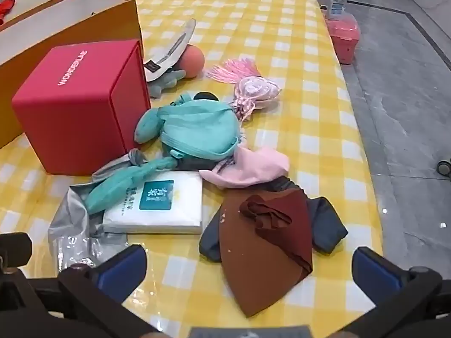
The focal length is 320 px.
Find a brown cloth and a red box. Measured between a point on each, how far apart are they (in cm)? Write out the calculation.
Brown cloth: pixel (261, 269), depth ≈ 27.4 cm
Red box: pixel (79, 108), depth ≈ 27.0 cm
Difference in the image plane ≈ 22.6 cm
Depth difference = 27.4 - 27.0 = 0.4 cm
Distance = √(difference in the image plane² + depth difference²) = √(22.6² + 0.4²) = 22.6 cm
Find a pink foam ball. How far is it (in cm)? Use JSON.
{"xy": [192, 62], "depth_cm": 45.0}
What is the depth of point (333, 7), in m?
1.141
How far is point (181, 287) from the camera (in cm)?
27.1
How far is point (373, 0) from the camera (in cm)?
197.9
